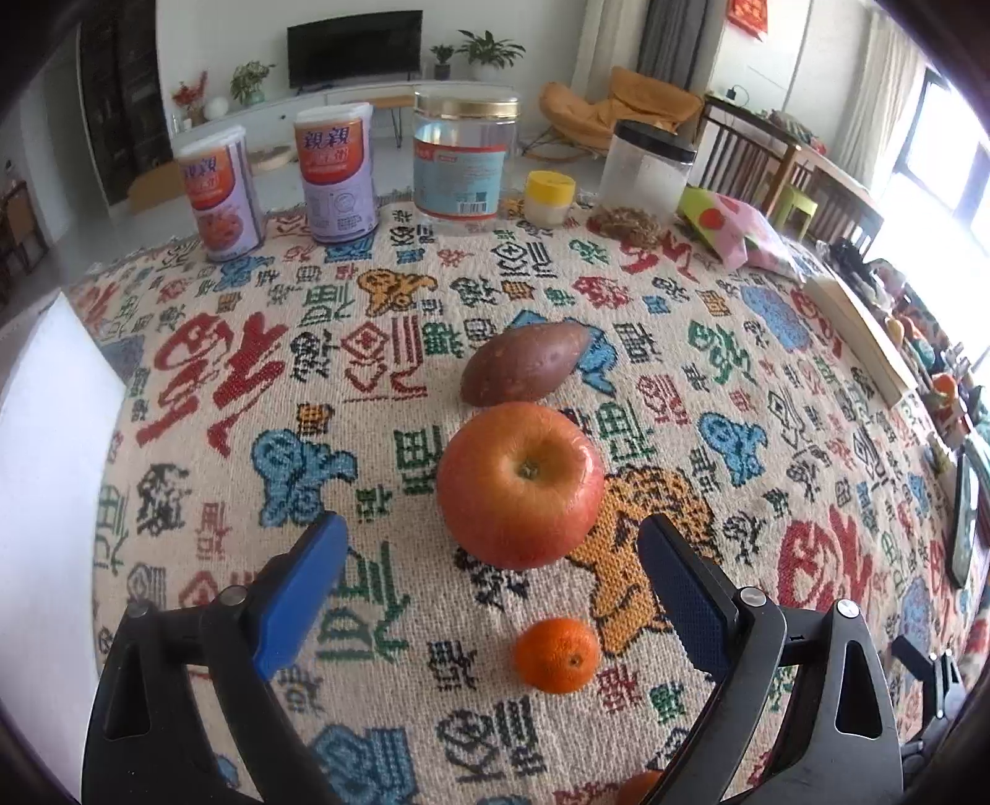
Which thirds line could the black-lidded jar reach without crossing the centre of the frame: left or right?
right
Swinging the camera to the right, is the black-lidded jar lost from view earlier or later than the middle of the current shot?
later
If a lidar swept both from the same distance, which of the small mandarin at (x=557, y=654) or the red apple would it hit with more beams?
the red apple
Should a claim that the small mandarin at (x=557, y=654) takes up less space than the red apple be corrected?
no
